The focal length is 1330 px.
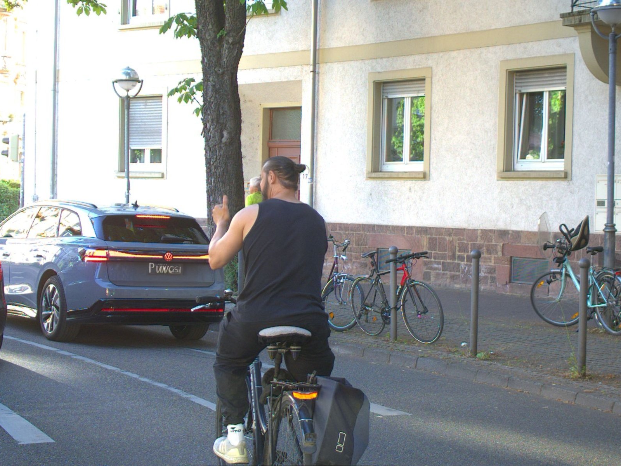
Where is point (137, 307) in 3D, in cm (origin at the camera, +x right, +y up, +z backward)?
(-179, -76, -1371)

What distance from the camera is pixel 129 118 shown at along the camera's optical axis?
27.3 metres

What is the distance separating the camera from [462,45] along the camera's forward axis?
2119 cm

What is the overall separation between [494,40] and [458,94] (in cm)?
110

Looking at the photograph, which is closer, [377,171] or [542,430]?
[542,430]

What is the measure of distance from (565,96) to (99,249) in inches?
350

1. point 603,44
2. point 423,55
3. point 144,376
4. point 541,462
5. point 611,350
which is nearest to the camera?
point 541,462

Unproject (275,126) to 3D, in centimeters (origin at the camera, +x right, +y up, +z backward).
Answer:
(-67, 202, -2548)

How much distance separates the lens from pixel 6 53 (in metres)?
78.8

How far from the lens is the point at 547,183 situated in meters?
19.8

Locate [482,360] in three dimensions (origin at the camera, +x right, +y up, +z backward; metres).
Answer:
(1.67, -1.23, -12.95)

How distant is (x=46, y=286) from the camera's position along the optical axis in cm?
1481

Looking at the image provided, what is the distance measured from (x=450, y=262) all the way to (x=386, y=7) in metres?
4.55

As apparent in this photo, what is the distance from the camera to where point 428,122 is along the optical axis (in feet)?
85.9

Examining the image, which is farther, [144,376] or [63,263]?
[63,263]

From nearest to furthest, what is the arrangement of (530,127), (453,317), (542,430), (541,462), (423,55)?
1. (541,462)
2. (542,430)
3. (453,317)
4. (530,127)
5. (423,55)

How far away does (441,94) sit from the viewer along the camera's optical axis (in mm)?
21532

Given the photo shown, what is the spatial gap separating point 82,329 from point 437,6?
9.90 m

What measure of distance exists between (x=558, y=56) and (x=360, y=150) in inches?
179

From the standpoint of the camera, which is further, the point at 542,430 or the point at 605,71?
the point at 605,71

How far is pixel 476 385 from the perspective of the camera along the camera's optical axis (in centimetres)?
1196

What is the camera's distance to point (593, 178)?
62.3 ft

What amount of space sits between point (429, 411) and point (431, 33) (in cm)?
1251
